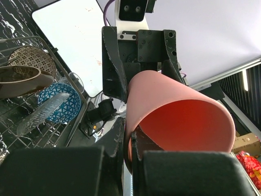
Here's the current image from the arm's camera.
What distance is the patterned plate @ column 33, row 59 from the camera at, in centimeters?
Approximately 40.7 centimeters.
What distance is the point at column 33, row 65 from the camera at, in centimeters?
Approximately 40.6 centimeters.
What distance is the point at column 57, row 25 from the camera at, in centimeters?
Approximately 64.7 centimeters.
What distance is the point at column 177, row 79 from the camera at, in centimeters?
Approximately 20.6 centimeters.
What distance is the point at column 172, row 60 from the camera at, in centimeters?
Approximately 22.9 centimeters.
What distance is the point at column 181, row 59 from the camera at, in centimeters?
Approximately 89.4 centimeters.
